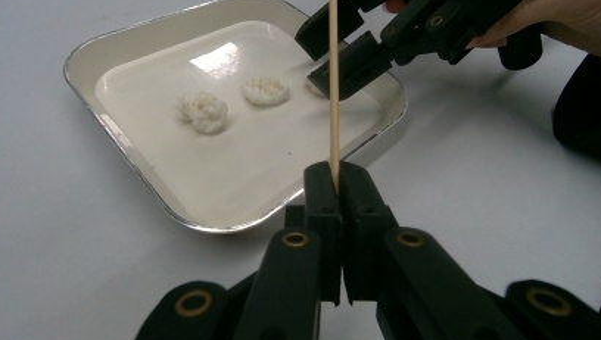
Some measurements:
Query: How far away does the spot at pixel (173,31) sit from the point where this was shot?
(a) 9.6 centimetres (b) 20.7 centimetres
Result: (b)
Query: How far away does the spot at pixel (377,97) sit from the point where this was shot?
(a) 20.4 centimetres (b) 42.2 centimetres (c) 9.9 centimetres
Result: (a)
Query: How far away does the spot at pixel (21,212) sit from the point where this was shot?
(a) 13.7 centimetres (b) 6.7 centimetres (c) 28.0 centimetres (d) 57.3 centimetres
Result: (a)
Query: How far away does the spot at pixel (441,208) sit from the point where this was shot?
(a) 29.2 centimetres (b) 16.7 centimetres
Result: (b)
